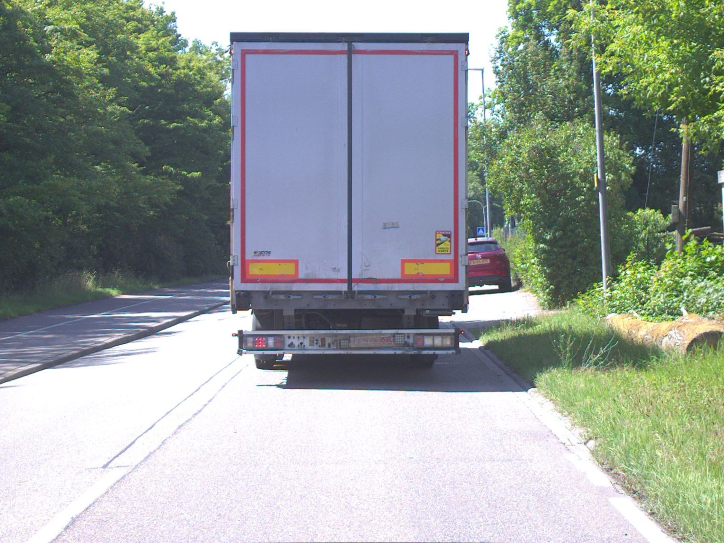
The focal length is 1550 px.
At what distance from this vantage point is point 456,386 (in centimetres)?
1662

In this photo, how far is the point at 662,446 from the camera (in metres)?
9.87

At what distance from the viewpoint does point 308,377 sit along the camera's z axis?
17944 mm

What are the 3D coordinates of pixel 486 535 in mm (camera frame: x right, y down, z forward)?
(643, 1362, 8040)

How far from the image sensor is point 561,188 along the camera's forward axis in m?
33.4

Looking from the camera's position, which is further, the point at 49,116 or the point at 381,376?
the point at 49,116

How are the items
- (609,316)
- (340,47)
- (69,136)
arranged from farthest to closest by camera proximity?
(69,136), (609,316), (340,47)

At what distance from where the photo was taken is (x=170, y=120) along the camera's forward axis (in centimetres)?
6830

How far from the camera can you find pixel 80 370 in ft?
73.3

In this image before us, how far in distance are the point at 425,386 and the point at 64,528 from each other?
8.59 metres

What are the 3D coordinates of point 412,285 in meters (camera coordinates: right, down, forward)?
(0.52, 0.15, 16.18)

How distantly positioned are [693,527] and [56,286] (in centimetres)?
4655

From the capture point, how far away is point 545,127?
1302 inches

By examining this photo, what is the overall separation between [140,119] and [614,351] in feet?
144

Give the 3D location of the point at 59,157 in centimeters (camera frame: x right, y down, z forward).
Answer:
(-1040, -391, 5332)

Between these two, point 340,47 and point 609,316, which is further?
point 609,316

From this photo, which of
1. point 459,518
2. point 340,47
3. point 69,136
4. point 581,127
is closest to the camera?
point 459,518

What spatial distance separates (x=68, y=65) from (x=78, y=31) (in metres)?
4.63

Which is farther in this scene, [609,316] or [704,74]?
[609,316]

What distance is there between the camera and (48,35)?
152 ft

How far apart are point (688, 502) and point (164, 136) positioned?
6371 cm

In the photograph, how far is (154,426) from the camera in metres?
13.3

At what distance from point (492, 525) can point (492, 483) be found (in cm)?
141
